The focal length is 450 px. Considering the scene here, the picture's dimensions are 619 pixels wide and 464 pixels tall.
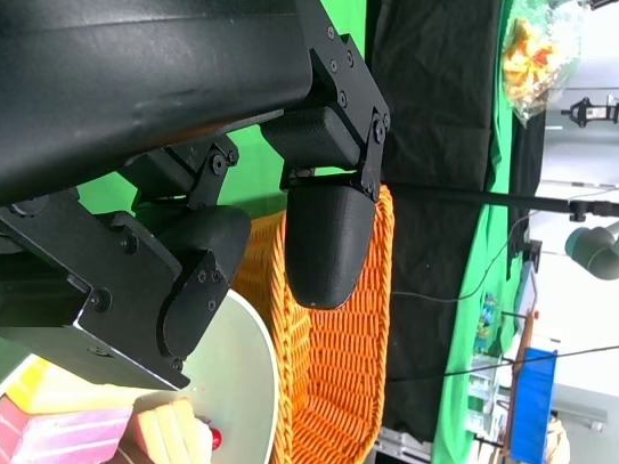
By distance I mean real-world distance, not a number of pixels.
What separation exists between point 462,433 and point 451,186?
0.60 meters

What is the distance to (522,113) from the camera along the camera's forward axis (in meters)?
0.92

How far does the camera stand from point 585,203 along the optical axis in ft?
2.47

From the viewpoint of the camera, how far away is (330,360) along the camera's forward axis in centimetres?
50.1

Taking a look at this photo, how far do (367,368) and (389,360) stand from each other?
0.61 metres

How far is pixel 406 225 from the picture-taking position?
956mm

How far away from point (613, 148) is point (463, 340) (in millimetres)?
909

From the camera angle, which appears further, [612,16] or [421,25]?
[612,16]

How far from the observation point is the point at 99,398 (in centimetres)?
24.7

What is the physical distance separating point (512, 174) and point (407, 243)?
0.978ft

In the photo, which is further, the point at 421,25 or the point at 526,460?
the point at 526,460

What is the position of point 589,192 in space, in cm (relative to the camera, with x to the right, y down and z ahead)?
(99.9, -14.1, 154.6)

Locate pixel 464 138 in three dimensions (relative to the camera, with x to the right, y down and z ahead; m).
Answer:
(0.297, -0.179, 0.842)

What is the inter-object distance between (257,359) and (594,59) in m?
1.71

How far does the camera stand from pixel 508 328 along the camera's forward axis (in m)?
1.34

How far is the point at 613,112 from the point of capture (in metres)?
1.21

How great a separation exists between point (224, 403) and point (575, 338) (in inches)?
81.81

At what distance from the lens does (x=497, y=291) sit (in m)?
1.10

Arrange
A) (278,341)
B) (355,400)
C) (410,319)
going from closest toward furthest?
(278,341) → (355,400) → (410,319)

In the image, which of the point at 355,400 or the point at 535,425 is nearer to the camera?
the point at 355,400

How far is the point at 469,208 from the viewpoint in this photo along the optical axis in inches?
34.45

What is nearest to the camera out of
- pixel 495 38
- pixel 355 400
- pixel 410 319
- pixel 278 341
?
pixel 278 341

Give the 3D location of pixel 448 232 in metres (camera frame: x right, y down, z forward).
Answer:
(0.286, 0.000, 0.911)
